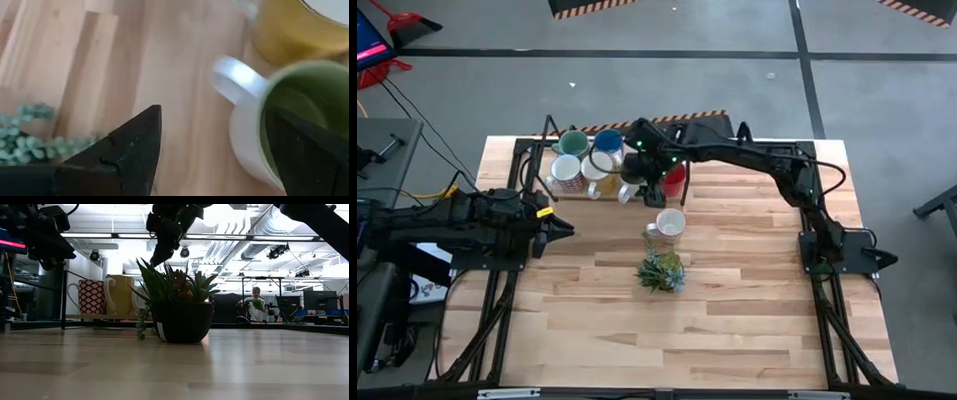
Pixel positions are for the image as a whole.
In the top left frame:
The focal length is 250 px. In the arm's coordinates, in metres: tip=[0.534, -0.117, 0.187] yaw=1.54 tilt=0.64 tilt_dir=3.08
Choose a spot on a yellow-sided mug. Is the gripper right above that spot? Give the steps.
Yellow-sided mug: pixel (324, 4)
Where the gripper would land: (197, 132)
Offset right in the picture ≈ 0.071 m
Offset up in the picture ≈ 0.069 m
Picture right, in the arm's axes = (cos(yaw), sin(yaw)) = (cos(1.54), sin(1.54)) = (0.031, 1.000)
Picture up, in the arm's axes = (-sin(yaw), cos(yaw)) = (-1.000, 0.031)
Move = offset right × picture right + offset up × picture up = 0.071 × (0.031, 1.000) + 0.069 × (-1.000, 0.031) = (-0.067, 0.073) m
Goal = tip + move = (0.534, -0.117) + (-0.067, 0.073) = (0.467, -0.044) m
Length of the move = √((-0.067)² + 0.073²) = 0.099 m
Lined up (within 0.02 m)? 0.099 ≥ 0.02, so no
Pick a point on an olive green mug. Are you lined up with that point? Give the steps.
Olive green mug: pixel (328, 121)
Where the gripper would land: (197, 132)
Offset right in the picture ≈ 0.119 m
Offset up in the picture ≈ 0.008 m
Picture right, in the arm's axes = (cos(yaw), sin(yaw)) = (cos(1.54), sin(1.54)) = (0.031, 1.000)
Picture up, in the arm's axes = (-sin(yaw), cos(yaw)) = (-1.000, 0.031)
Move = offset right × picture right + offset up × picture up = 0.119 × (0.031, 1.000) + 0.008 × (-1.000, 0.031) = (-0.004, 0.119) m
Goal = tip + move = (0.534, -0.117) + (-0.004, 0.119) = (0.530, 0.002) m
Length of the move = √((-0.004)² + 0.119²) = 0.119 m
Lined up (within 0.02 m)? 0.119 ≥ 0.02, so no
